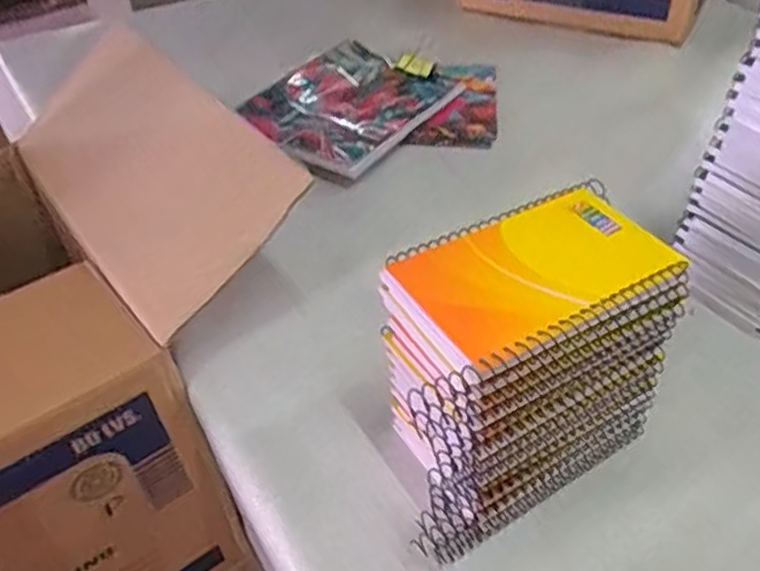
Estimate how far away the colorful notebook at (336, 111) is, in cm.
69.8
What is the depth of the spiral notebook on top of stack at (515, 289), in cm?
36.2
